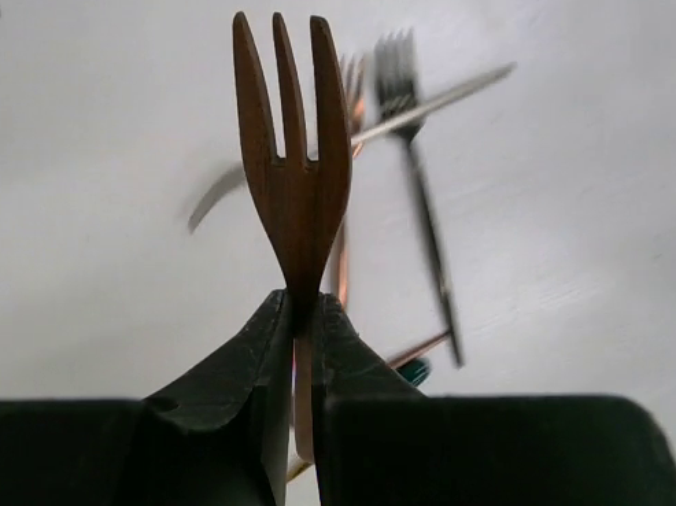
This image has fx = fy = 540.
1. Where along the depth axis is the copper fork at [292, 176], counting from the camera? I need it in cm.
The camera is 12.5 centimetres from the copper fork at [292, 176].
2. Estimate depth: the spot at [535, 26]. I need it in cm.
Around 34.2 centimetres.
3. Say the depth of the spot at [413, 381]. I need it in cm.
Roughly 35.7 centimetres from the viewpoint.
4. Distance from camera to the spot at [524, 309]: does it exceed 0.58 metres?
no
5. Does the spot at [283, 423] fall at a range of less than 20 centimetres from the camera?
yes
